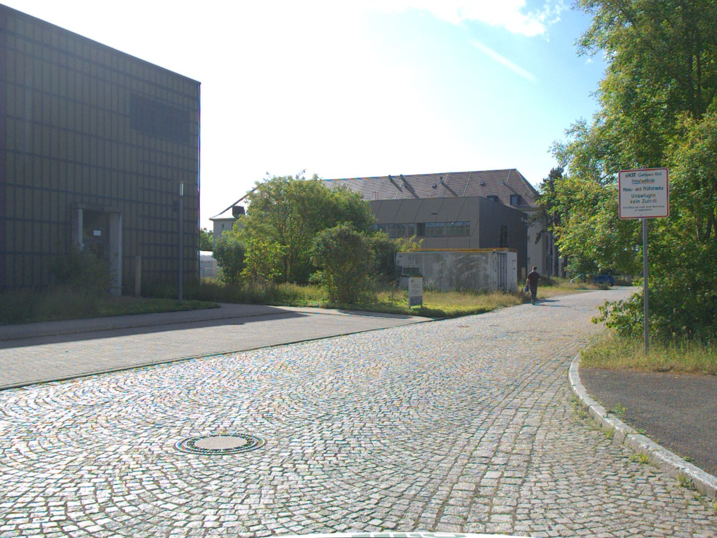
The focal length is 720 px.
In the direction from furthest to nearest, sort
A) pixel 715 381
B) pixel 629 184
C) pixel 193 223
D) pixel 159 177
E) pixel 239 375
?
pixel 193 223, pixel 159 177, pixel 629 184, pixel 239 375, pixel 715 381

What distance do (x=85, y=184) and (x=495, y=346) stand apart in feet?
68.6

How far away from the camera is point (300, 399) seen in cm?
848

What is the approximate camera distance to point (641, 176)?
37.3 ft

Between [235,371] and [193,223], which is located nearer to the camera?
[235,371]

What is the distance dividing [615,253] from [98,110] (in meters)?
23.8

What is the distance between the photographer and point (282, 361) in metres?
11.9

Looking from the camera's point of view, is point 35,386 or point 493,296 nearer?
point 35,386

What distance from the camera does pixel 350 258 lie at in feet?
90.5

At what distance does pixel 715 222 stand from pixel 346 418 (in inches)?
383

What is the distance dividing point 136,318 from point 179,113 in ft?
56.3

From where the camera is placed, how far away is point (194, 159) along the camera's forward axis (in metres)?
36.2

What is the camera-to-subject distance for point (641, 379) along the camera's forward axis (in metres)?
9.58

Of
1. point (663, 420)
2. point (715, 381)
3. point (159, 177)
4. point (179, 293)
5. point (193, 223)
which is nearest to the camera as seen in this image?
point (663, 420)

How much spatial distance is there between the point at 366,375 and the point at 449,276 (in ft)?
101

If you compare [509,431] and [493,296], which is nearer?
[509,431]

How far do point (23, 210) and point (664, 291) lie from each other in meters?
22.9

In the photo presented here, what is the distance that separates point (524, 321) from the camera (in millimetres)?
22957

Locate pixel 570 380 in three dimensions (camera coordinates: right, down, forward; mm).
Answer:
(2972, 1491, 10107)

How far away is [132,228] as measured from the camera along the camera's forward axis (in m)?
32.2

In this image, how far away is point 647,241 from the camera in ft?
48.1

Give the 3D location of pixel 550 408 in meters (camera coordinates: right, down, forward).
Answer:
(2.13, 1.47, 7.98)

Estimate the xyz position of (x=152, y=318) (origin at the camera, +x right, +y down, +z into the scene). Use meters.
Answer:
(-5.78, 1.32, 20.43)
